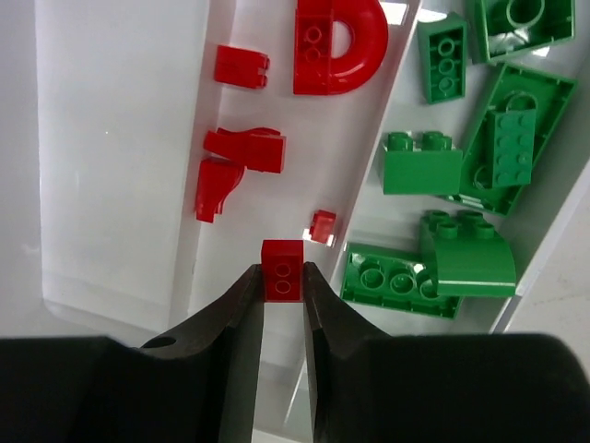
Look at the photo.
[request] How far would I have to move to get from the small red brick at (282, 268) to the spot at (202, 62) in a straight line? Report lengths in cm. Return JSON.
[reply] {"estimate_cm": 9.3}
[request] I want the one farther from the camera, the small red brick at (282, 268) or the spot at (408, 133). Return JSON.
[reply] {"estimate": "spot at (408, 133)"}
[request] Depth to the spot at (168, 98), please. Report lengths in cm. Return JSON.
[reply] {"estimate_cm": 18.8}
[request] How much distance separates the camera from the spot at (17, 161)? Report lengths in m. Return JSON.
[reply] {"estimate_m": 0.196}
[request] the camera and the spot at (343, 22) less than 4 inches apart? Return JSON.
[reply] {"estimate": false}
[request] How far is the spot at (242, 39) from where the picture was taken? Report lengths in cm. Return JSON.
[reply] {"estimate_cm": 17.2}
